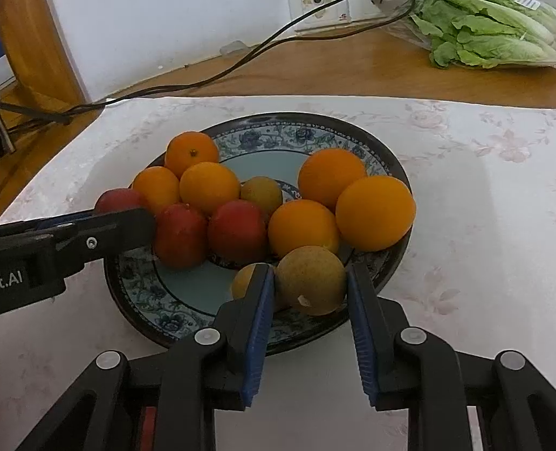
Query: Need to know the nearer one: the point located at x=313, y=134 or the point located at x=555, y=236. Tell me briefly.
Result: Looks like the point located at x=555, y=236.
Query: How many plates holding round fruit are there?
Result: There is one plate holding round fruit.
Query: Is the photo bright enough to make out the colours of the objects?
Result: Yes, the scene is lit well enough that the colours are easy to make out.
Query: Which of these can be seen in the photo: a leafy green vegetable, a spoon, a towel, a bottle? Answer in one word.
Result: Vegetable
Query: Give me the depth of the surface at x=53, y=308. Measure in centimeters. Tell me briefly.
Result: Roughly 17.7 cm from the viewpoint.
